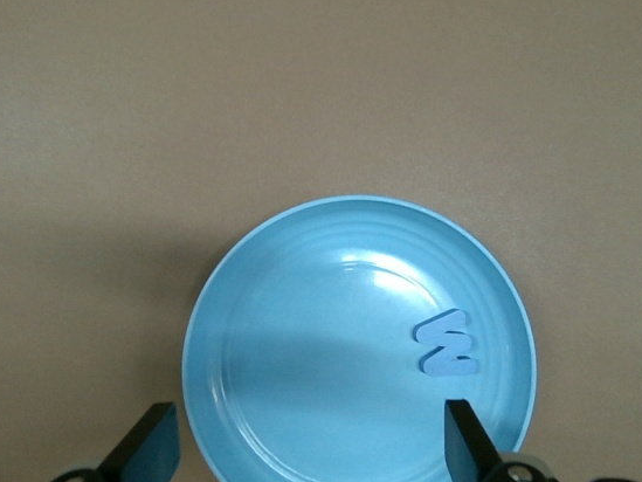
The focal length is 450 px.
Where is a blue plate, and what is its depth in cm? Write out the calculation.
Pixel: (316, 334)
Edges: (183, 357), (535, 357)
Apparent size = 535 − 183 = 352 px
Actual size ≈ 19.6 cm
Distance = focal length × actual size / apparent size = 450 × 19.6 / 352 = 25.1 cm
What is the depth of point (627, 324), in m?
0.275
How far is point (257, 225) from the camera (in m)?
0.276
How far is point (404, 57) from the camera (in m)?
0.277
